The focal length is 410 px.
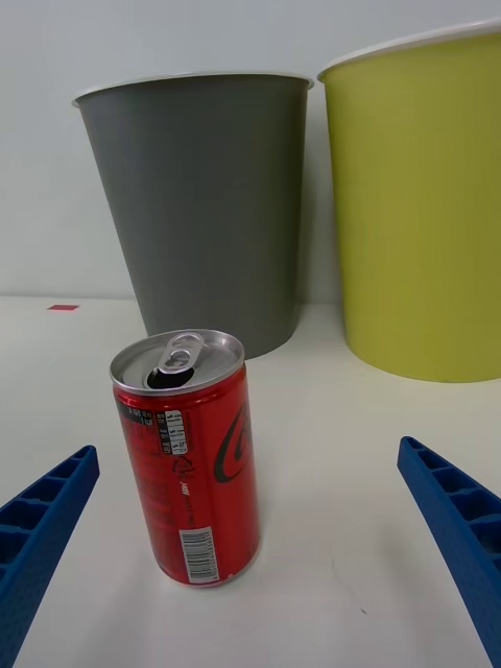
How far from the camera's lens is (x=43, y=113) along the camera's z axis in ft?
1.679

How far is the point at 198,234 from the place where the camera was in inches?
12.80

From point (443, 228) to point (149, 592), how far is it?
0.266 meters

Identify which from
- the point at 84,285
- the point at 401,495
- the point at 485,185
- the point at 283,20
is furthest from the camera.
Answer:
the point at 84,285

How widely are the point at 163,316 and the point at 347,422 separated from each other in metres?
0.187

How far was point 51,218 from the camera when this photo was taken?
0.573 metres

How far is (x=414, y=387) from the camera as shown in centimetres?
31.7

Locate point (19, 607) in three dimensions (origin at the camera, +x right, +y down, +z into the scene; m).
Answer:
(-0.052, 0.062, 0.092)

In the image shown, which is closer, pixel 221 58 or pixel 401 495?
pixel 401 495

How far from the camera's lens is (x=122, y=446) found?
0.278m

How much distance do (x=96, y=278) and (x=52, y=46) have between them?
0.927ft

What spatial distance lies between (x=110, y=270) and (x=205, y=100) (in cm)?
35.7

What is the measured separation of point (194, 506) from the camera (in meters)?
0.157

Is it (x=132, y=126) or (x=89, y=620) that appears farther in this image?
(x=132, y=126)

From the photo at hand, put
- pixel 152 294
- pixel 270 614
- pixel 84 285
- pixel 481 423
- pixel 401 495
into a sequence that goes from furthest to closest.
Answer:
pixel 84 285 > pixel 152 294 > pixel 481 423 > pixel 401 495 > pixel 270 614

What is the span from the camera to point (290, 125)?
32.2cm

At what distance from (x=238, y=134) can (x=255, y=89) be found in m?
0.031

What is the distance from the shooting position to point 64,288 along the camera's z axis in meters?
0.619

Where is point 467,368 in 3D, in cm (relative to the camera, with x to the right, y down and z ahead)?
(16.9, 2.4, 31.1)

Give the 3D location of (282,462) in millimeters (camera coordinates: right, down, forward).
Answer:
(22, 77, 250)

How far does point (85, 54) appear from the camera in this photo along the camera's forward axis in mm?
471

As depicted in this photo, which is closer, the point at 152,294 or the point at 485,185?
the point at 485,185

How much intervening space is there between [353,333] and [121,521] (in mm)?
245
